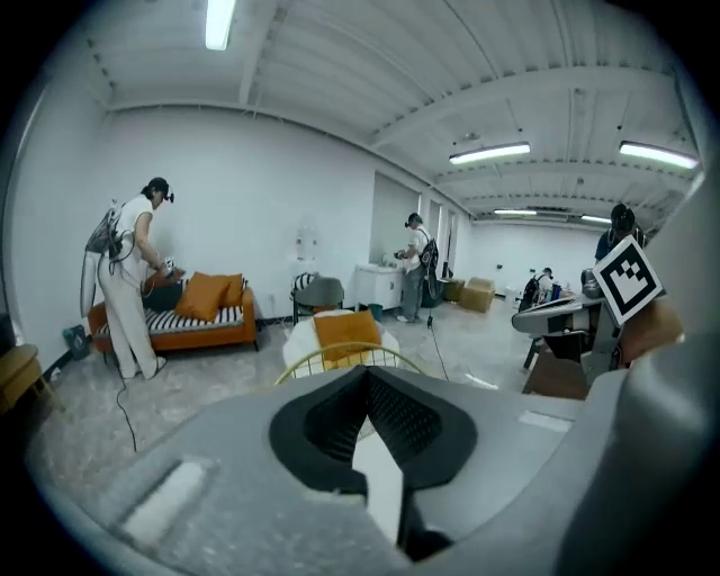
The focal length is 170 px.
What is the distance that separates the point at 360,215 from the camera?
2.612 metres

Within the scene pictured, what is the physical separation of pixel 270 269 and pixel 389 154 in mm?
2650

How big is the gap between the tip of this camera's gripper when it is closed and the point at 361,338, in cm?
132.4

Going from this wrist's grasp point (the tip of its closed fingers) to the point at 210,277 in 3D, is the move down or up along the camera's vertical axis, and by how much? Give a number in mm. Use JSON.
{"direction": "up", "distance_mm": 126}

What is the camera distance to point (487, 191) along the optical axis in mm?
3407

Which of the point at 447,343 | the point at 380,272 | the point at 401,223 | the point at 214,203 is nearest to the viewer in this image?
the point at 214,203

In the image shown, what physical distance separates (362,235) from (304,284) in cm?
154.1

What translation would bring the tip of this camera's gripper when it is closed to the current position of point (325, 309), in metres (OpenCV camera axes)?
(-0.366, 0.189, 1.450)

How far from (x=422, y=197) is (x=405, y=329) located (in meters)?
2.953

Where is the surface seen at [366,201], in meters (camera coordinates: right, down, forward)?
(0.038, -1.353, 2.626)

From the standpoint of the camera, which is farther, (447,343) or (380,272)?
(380,272)

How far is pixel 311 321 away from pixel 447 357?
147.9 cm

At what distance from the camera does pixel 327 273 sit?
2.461m

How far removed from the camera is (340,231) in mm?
2448

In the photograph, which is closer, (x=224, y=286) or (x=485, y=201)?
(x=224, y=286)

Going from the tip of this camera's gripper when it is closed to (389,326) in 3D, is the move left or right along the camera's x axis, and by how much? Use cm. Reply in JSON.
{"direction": "right", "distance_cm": 36.6}

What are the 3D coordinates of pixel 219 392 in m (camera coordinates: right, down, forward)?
(-1.049, 0.789, 0.892)

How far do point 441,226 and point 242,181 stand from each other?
14.646 feet

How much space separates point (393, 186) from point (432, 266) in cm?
177.7

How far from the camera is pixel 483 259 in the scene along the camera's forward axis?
5.233 meters

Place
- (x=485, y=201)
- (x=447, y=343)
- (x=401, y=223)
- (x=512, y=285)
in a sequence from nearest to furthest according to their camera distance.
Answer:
(x=447, y=343) < (x=401, y=223) < (x=485, y=201) < (x=512, y=285)

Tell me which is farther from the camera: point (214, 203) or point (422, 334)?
point (422, 334)

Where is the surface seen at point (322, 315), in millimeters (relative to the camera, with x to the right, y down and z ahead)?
(-370, 280, 1475)

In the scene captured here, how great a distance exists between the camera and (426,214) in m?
3.683

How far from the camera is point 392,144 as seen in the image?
7.855 ft

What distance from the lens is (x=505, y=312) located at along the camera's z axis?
3.335 metres

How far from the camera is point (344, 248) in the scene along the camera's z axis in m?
2.551
